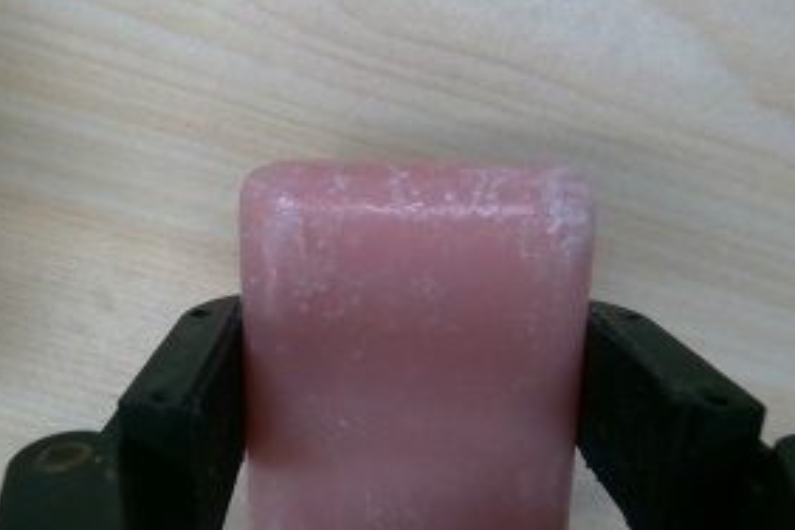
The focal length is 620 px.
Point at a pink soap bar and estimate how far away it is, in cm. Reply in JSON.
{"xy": [418, 260], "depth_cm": 7.8}
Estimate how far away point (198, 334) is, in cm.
8.5
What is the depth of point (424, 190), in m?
0.08
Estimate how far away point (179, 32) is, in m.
0.12
